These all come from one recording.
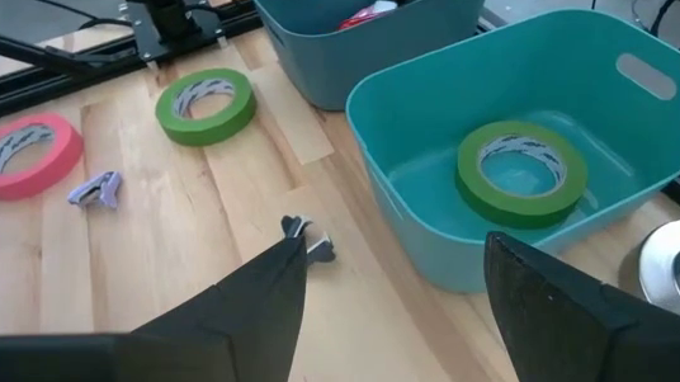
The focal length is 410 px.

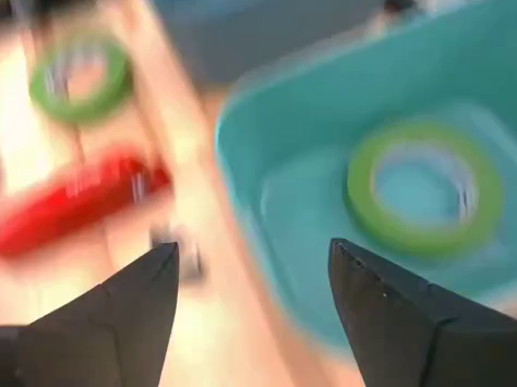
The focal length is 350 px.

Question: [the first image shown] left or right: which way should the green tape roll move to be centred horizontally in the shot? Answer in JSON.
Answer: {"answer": "left"}

